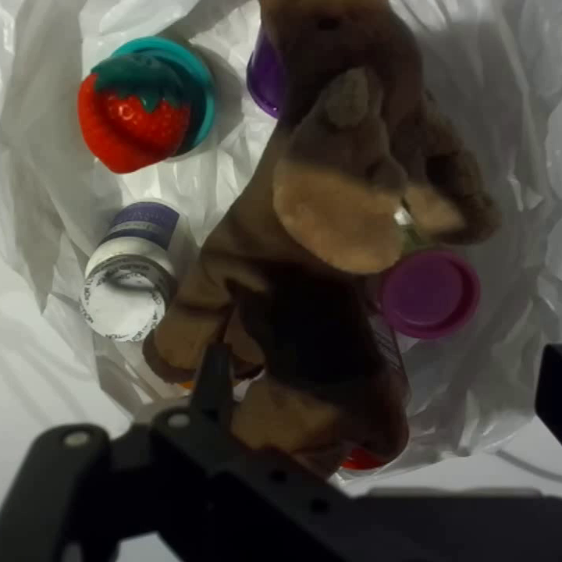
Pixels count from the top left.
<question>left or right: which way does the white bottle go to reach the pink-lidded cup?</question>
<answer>right</answer>
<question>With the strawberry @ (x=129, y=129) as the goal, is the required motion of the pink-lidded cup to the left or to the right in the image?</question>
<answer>left</answer>
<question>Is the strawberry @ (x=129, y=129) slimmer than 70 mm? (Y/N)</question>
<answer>Y</answer>
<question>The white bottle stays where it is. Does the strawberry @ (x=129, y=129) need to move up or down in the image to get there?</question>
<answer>down</answer>
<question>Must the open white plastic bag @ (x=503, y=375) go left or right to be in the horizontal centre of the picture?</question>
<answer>left</answer>
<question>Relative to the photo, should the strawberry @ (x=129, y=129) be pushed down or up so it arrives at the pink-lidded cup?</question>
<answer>down</answer>
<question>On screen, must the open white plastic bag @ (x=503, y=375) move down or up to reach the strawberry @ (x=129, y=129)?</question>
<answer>up</answer>
